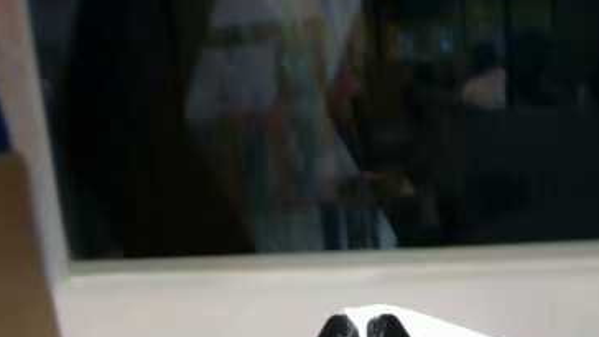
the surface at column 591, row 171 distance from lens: 648 millimeters
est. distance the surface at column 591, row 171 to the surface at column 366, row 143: 295 millimeters
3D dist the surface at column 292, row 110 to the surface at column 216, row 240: 220 millimeters
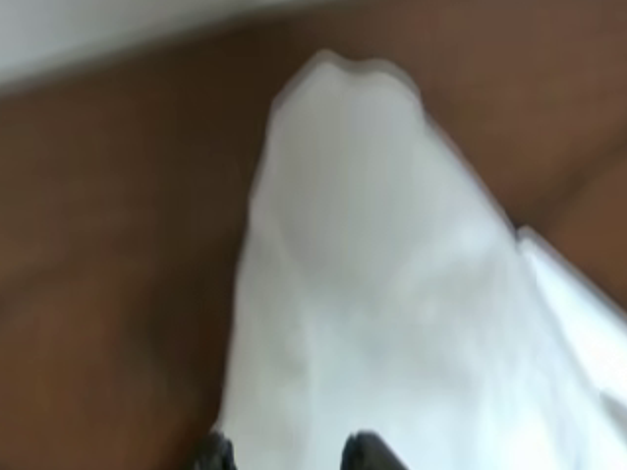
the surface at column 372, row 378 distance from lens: 181 millimeters
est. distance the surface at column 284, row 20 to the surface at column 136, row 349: 118 millimeters
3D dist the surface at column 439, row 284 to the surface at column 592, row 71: 90 millimeters
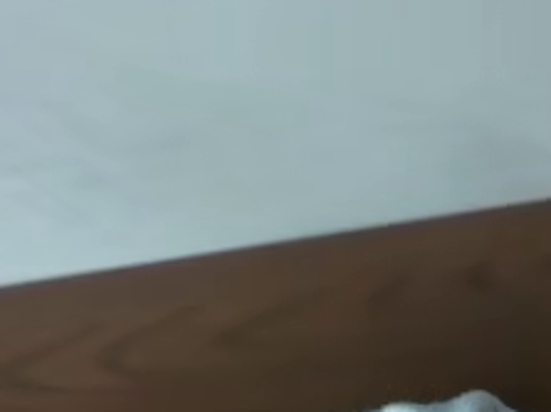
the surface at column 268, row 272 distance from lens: 786 millimeters
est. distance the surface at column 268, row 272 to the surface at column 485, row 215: 216 millimeters
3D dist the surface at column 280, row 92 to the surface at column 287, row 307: 201 millimeters
